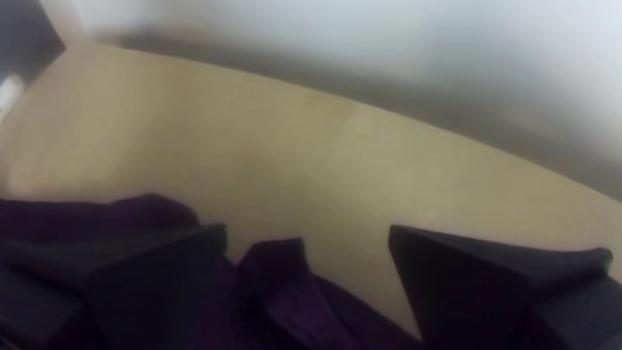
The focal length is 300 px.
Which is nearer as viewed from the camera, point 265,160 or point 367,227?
point 367,227

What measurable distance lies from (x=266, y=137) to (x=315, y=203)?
6.6 centimetres

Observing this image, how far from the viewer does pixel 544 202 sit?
0.16 m

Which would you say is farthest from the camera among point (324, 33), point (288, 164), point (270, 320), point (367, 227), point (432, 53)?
point (324, 33)

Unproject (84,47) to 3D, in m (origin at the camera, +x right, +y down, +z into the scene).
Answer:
(-0.423, -0.228, 0.392)

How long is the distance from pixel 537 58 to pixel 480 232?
0.652 ft

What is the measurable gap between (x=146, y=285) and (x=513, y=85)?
13.57 inches

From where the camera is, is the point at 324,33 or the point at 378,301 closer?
the point at 378,301

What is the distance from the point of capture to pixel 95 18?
0.56 m

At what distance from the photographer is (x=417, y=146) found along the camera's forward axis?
199 mm

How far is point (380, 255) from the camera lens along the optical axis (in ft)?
0.53

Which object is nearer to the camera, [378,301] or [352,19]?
[378,301]

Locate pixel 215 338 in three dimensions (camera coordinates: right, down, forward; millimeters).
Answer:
(-49, 86, 132)

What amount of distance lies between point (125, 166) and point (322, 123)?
0.17m

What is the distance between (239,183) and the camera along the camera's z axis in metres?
0.20

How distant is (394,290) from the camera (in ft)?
0.49

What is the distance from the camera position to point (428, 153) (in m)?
0.20

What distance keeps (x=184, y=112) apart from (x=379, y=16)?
0.22 meters

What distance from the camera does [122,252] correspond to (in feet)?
0.19

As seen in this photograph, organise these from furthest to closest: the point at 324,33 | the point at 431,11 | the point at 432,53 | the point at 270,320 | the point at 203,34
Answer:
the point at 203,34 > the point at 324,33 > the point at 432,53 > the point at 431,11 > the point at 270,320

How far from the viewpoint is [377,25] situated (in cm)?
28.6

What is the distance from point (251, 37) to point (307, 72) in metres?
0.10

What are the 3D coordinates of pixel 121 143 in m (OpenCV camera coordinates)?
(-0.177, -0.027, 0.235)
